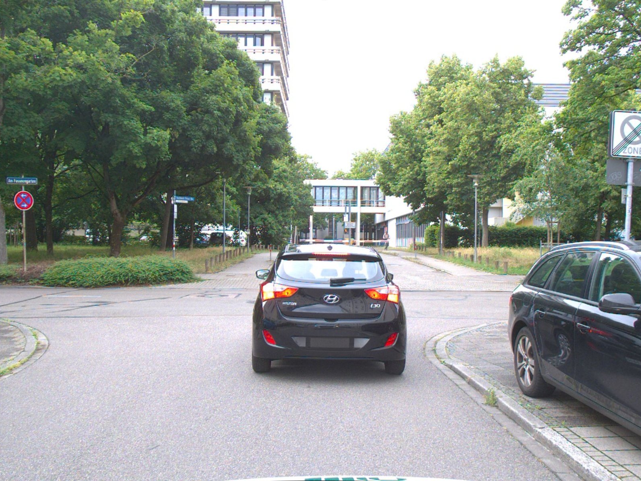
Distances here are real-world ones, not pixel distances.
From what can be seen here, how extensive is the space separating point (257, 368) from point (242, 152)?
69.6 feet

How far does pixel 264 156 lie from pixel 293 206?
2804 cm

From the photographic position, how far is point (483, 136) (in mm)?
39452

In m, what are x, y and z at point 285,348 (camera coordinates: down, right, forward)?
(1.09, -0.37, 6.84)

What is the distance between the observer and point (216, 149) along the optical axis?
26.7 m

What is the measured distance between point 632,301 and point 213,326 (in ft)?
27.4

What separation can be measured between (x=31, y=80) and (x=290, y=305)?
17.1m

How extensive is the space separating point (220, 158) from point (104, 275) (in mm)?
11399

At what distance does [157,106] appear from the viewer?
25.4 m

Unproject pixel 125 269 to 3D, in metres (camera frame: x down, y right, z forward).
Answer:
(0.91, -6.38, 21.12)

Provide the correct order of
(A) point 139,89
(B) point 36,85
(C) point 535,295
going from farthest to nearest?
(A) point 139,89, (B) point 36,85, (C) point 535,295

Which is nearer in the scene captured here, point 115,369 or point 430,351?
point 115,369

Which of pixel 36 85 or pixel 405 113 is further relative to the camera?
pixel 405 113

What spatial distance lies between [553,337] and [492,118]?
118 ft

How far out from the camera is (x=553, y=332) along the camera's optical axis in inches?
227

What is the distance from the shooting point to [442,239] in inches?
1933

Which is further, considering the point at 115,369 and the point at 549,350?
the point at 115,369

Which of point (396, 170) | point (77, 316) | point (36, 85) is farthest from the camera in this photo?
point (396, 170)

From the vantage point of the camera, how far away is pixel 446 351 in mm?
9332

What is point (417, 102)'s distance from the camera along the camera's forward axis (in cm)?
5006

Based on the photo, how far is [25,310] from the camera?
46.2 ft

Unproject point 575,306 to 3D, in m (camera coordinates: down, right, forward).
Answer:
(0.53, 2.13, 5.41)

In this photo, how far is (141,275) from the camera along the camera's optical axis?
21276 mm
